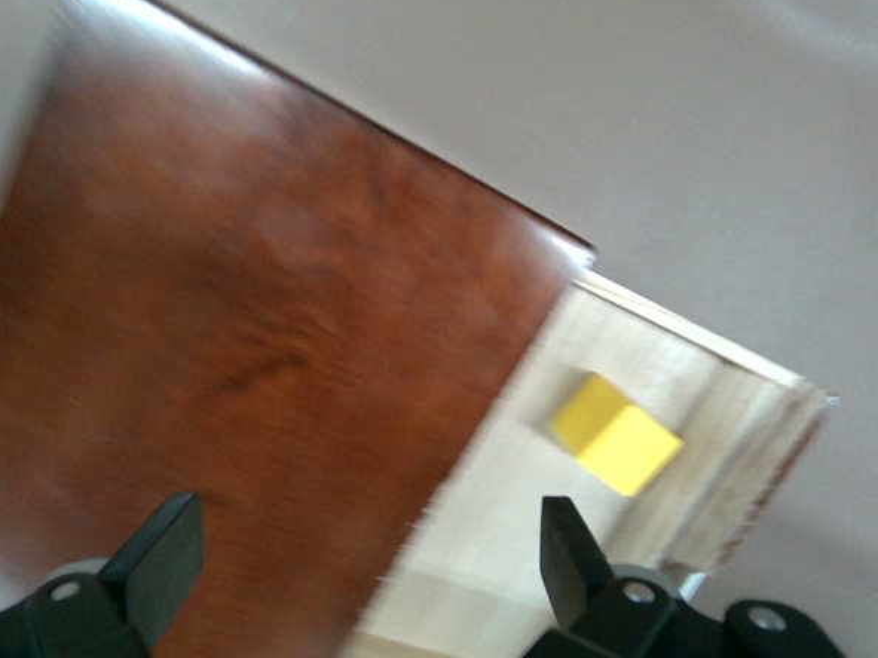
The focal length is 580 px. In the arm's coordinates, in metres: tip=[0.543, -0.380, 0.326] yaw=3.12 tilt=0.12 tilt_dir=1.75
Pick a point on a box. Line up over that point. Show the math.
Box: pixel (256, 317)
Going straight down, the gripper lands at: (380, 383)
Error right in the picture ~ -0.059 m
Error up in the picture ~ 0.035 m
Picture right, in the arm's axes = (cos(yaw), sin(yaw)) = (cos(3.12), sin(3.12)) = (-1.000, 0.022)
Picture up, in the arm's axes = (-sin(yaw), cos(yaw)) = (-0.022, -1.000)
Move = error right * picture right + error up * picture up = -0.059 * (-1.000, 0.022) + 0.035 * (-0.022, -1.000) = (0.058, -0.036) m
New position = tip + move = (0.543, -0.380) + (0.058, -0.036) = (0.601, -0.416) m
Length of the move = sqrt(0.058**2 + (-0.036)**2) = 0.068 m
Lined up before the move (within 0.02 m)? 0.068 >= 0.02, so no
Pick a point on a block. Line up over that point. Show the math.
Block: pixel (617, 430)
Going straight down, the gripper lands at: (380, 383)
Error right in the picture ~ 0.142 m
Error up in the picture ~ -0.054 m
Picture right, in the arm's axes = (cos(yaw), sin(yaw)) = (cos(3.12), sin(3.12)) = (-1.000, 0.022)
Picture up, in the arm's axes = (-sin(yaw), cos(yaw)) = (-0.022, -1.000)
Move = error right * picture right + error up * picture up = 0.142 * (-1.000, 0.022) + (-0.054) * (-0.022, -1.000) = (-0.141, 0.057) m
New position = tip + move = (0.543, -0.380) + (-0.141, 0.057) = (0.402, -0.323) m
Length of the move = sqrt((-0.141)**2 + 0.057**2) = 0.152 m
Lined up before the move (within 0.02 m)? 0.152 >= 0.02, so no
